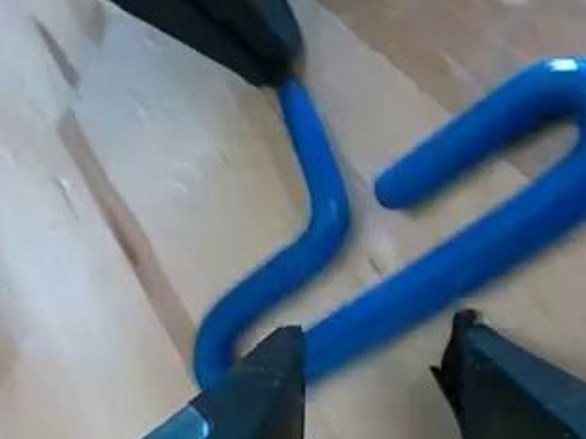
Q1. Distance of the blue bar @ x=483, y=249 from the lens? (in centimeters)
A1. Depth: 10.4 centimeters.

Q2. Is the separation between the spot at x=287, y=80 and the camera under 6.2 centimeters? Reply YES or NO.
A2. NO.

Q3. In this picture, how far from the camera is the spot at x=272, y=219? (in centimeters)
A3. That's 14.2 centimeters.

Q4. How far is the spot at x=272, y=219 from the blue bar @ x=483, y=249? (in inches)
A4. They're about 2.1 inches apart.

